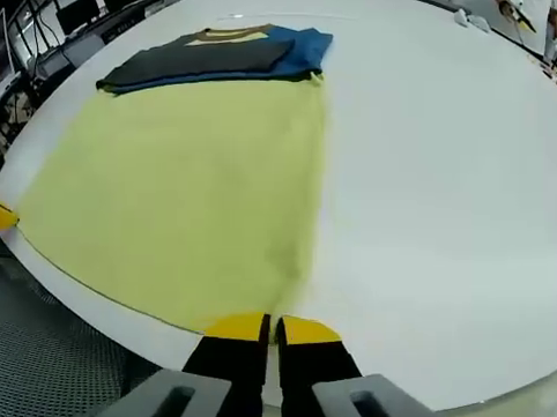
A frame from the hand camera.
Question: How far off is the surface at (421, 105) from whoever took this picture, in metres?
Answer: The depth is 0.203 m.

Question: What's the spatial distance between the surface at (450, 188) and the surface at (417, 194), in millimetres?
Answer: About 33 mm apart.

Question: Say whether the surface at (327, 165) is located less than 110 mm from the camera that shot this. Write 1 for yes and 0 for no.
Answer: 0

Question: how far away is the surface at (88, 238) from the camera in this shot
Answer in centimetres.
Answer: Its depth is about 15.4 cm.

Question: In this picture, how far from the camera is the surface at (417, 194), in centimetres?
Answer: About 15.2 cm from the camera.

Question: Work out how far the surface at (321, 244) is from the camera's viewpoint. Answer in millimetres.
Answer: Somewhere near 140 mm.

